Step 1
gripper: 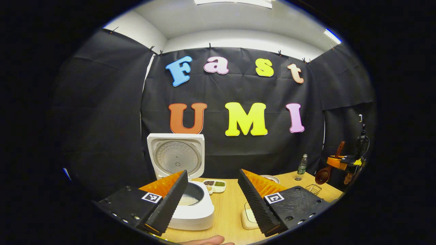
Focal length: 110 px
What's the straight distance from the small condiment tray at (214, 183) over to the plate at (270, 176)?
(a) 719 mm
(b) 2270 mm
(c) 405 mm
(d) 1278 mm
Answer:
(c) 405 mm
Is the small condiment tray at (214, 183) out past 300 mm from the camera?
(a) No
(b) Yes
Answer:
(b) Yes
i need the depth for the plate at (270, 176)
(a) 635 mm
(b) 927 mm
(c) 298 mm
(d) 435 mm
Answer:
(a) 635 mm
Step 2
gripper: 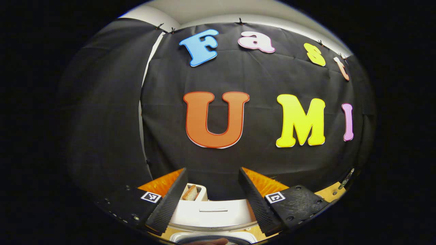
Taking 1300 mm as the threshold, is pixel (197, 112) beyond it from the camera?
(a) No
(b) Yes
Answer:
(a) No
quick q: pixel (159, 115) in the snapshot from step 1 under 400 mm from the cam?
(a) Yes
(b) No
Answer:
(b) No
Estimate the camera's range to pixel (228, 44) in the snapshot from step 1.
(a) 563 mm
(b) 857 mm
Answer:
(b) 857 mm
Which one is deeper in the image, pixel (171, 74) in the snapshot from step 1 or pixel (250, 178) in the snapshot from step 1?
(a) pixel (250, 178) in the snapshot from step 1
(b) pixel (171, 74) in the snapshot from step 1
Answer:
(b) pixel (171, 74) in the snapshot from step 1
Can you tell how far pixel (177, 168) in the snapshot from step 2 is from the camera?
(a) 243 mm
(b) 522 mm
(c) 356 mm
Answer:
(b) 522 mm
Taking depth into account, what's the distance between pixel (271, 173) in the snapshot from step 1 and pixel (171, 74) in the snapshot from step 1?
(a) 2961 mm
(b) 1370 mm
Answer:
(b) 1370 mm
